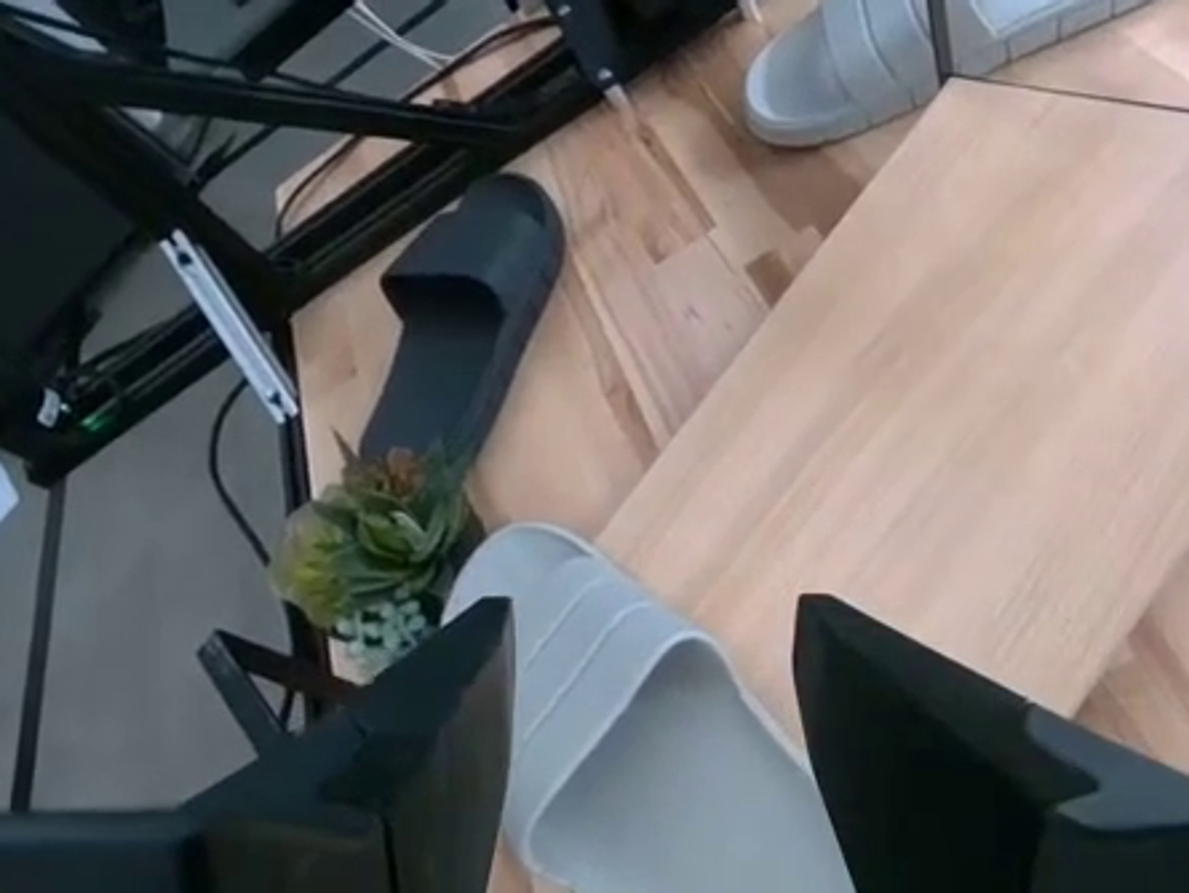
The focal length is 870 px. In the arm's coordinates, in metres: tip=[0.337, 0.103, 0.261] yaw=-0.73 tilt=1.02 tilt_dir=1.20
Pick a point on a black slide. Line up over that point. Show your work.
Black slide: pixel (468, 282)
Spot straight below the gripper: (963, 875)
Offset right in the image ≈ -0.204 m
Offset up in the image ≈ 0.337 m
Image right, in the arm's axes = (cos(yaw), sin(yaw)) = (cos(-0.73), sin(-0.73)) = (0.745, -0.667)
Image up, in the arm's axes = (-sin(yaw), cos(yaw)) = (0.667, 0.745)
Move = offset right * image right + offset up * image up = -0.204 * (0.745, -0.667) + 0.337 * (0.667, 0.745) = (0.073, 0.387) m
New position = tip + move = (0.337, 0.103) + (0.073, 0.387) = (0.410, 0.490) m
Length of the move = sqrt(0.073^2 + 0.387^2) = 0.394 m
Already lined up (within 0.02 m)? 0.394 >= 0.02, so no
